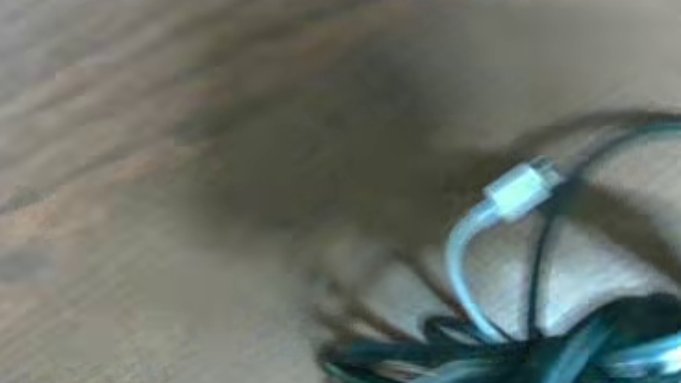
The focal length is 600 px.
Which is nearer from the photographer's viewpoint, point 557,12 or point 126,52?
point 557,12

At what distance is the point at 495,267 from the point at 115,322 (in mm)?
129

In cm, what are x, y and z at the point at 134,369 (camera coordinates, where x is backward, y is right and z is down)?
(-20.9, -6.9, 6.0)

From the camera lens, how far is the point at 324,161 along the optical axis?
200 mm

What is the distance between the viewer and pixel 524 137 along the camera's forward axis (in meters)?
0.187

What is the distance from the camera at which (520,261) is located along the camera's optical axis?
18.6cm

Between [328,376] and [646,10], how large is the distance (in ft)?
0.511

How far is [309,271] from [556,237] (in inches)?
3.16

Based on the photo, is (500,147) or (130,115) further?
(130,115)

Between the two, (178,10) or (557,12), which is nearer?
(557,12)

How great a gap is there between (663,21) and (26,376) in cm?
24.2

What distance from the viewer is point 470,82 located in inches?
7.54

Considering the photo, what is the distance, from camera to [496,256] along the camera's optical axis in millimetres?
187

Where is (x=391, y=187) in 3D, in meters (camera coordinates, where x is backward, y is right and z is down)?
(-0.195, 0.017, -0.001)

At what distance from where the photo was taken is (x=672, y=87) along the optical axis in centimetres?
17.9

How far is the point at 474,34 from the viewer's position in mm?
192

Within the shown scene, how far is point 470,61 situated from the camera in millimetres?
192

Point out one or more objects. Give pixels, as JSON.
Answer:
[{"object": "cables", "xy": [559, 370]}]
